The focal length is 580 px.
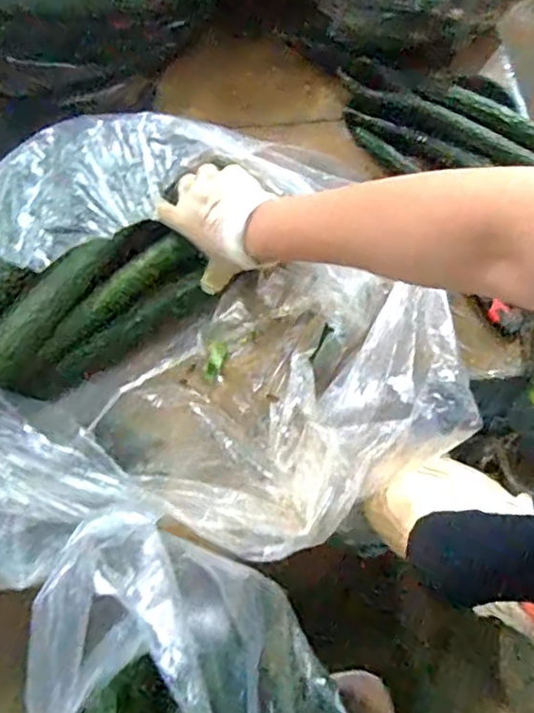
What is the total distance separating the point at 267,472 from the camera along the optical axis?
0.535 m

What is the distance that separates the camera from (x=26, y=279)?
1.757 feet

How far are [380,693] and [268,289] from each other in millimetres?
400

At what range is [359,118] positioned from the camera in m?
0.680

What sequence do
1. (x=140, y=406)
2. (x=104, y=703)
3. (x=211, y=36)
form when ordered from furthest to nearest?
(x=211, y=36) → (x=140, y=406) → (x=104, y=703)

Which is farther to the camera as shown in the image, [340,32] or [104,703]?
[340,32]

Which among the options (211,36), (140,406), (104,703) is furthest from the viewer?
(211,36)

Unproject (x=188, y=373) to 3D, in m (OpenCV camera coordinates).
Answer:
(-0.077, 0.010, 0.596)

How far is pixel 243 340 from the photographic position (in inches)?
24.06

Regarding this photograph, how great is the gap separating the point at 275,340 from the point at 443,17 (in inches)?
16.86

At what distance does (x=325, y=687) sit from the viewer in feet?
1.575

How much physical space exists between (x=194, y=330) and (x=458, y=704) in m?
0.471

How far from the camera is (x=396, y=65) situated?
66.4cm

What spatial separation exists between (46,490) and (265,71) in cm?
52.7

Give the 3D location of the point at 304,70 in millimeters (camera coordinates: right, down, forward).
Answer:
(49, -365, 683)

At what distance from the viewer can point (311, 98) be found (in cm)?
70.5

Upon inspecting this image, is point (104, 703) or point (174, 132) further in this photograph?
point (174, 132)

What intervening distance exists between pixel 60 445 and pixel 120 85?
43.9cm

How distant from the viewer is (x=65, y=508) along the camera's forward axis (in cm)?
52.3

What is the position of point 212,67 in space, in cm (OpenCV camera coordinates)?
(-6.5, -36.0, 67.5)

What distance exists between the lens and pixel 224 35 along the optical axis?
648 millimetres

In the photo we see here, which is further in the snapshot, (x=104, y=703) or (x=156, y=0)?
(x=156, y=0)

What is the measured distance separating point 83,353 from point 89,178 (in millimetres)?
171
